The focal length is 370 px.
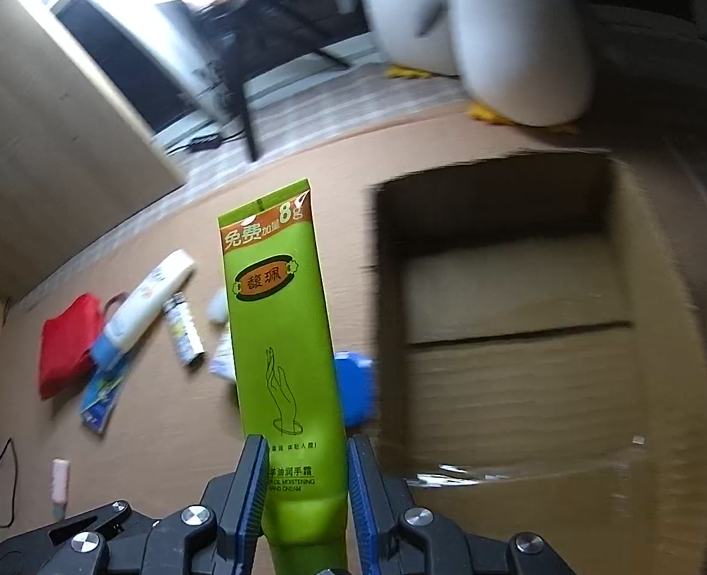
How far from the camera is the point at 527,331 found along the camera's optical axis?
212 mm

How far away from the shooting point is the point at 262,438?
0.11m

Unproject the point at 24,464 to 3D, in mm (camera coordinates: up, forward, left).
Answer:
(-244, 338, 490)

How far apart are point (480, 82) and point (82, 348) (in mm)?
482

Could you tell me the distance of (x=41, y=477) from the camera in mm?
312

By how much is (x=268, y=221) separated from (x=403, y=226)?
133 millimetres

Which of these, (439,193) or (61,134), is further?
(61,134)

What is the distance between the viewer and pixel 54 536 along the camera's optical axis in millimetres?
89

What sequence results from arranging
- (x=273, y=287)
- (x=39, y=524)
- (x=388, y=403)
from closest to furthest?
(x=273, y=287) < (x=388, y=403) < (x=39, y=524)

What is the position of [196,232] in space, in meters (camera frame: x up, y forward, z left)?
(0.065, 0.381, 0.170)

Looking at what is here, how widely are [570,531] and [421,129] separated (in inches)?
13.49

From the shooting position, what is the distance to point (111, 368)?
31.3 centimetres

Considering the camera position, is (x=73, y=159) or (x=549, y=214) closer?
(x=549, y=214)

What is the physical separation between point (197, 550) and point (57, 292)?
24.87 inches

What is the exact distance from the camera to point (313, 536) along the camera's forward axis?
99 millimetres

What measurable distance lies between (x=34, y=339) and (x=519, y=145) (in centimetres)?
74.3

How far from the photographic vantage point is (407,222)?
0.25 metres

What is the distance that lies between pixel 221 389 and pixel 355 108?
329 mm

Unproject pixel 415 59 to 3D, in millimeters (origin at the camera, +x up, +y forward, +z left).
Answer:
(260, 358, -77)

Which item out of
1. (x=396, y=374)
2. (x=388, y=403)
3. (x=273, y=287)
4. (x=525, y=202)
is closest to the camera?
(x=273, y=287)

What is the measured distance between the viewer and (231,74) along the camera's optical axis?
348 mm

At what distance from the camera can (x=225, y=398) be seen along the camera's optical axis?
27.0 centimetres

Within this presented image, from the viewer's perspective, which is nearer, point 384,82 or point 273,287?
point 273,287
